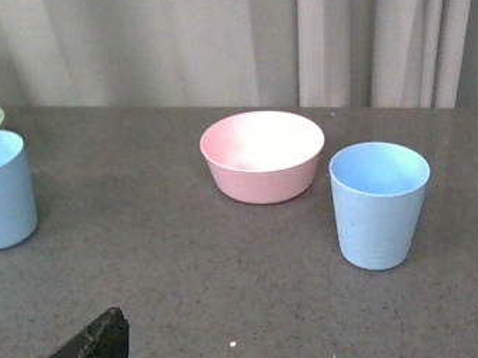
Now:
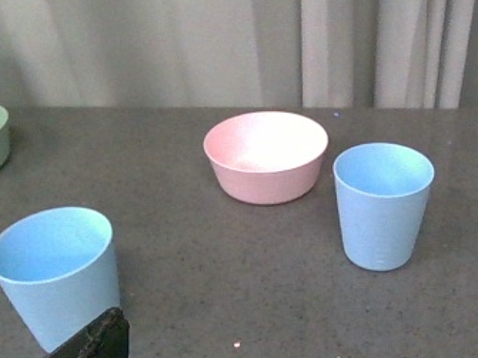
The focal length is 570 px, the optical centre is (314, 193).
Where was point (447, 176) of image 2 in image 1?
[443, 175]
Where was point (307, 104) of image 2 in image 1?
[304, 104]
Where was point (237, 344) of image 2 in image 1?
[233, 343]
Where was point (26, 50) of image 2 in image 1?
[23, 50]
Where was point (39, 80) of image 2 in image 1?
[36, 80]
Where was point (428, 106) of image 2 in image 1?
[425, 105]
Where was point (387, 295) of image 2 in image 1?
[383, 294]
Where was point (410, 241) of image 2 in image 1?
[406, 240]
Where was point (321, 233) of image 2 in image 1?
[318, 232]
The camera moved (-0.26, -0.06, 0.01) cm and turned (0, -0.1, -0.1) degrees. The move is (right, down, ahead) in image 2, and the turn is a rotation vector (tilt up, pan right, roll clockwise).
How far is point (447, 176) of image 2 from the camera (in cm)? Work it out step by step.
Same point in image 1: (443, 175)
Lens distortion: small
Corrected for the turn = (443, 175) rotated by (0, 0.1, 0.1) degrees = (444, 175)
Disparity in x = 444 - 447 = -3 px, too small to triangulate
Depth ≈ 58.6 cm
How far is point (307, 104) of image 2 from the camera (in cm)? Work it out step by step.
Same point in image 1: (304, 104)
Lens distortion: small
Corrected for the turn = (304, 104) rotated by (0, 0.1, 0.1) degrees = (305, 104)
Disparity in x = 305 - 307 = -2 px, too small to triangulate
Depth ≈ 72.4 cm
